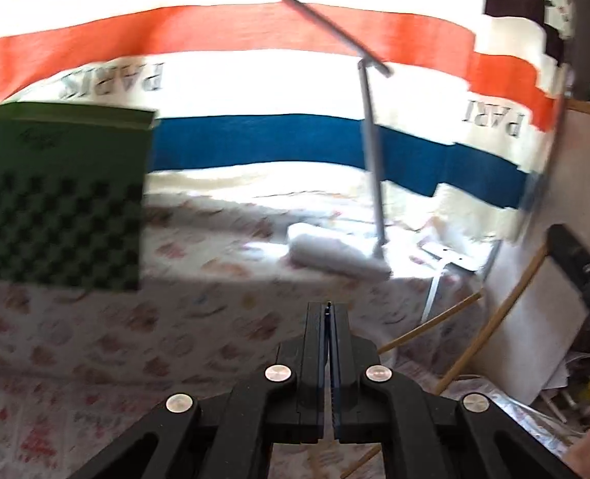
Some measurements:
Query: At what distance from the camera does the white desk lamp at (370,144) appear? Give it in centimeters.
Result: 33.3 centimeters
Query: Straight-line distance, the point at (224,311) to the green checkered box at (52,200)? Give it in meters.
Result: 0.193 meters
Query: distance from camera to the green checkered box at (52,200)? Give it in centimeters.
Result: 17.4 centimeters
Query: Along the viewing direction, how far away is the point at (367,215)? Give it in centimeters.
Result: 49.7 centimeters
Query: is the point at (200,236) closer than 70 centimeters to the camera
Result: Yes
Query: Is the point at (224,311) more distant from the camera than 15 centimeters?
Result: Yes
